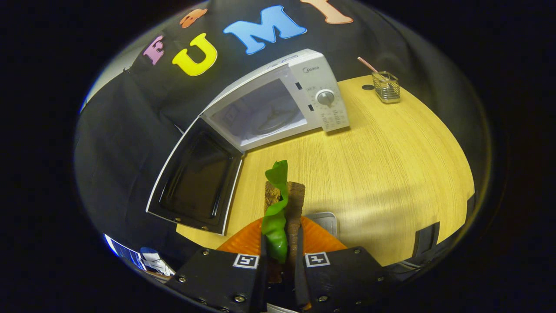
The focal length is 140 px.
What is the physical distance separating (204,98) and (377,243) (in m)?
1.091

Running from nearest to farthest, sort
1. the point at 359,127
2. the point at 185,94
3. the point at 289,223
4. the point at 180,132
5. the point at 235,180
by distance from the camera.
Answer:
the point at 289,223
the point at 359,127
the point at 235,180
the point at 185,94
the point at 180,132

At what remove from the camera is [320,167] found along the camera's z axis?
1.126ft

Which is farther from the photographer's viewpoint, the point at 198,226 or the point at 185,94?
the point at 185,94

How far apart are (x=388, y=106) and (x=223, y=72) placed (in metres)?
0.816

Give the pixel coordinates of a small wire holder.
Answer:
[386, 87]

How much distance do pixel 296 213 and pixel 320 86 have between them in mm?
284

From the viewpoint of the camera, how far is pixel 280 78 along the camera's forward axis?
277mm

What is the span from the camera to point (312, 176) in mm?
340

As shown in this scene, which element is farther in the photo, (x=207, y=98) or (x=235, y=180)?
(x=207, y=98)

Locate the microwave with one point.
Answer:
[282, 100]

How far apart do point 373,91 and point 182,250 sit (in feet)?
5.440

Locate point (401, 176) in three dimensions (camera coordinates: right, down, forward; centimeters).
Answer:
(25.0, 3.5, 21.8)

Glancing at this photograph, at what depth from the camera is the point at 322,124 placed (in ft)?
1.167

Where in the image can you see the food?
(282,204)

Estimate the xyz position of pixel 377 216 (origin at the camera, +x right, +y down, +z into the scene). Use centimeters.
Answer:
(18.4, 11.9, 20.7)

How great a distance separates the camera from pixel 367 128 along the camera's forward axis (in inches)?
12.89

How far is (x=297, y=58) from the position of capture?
0.233m

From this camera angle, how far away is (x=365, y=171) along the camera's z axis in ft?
0.896

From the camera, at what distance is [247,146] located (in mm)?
505

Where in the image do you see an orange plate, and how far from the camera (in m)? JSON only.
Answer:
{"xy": [321, 241], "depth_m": 0.087}
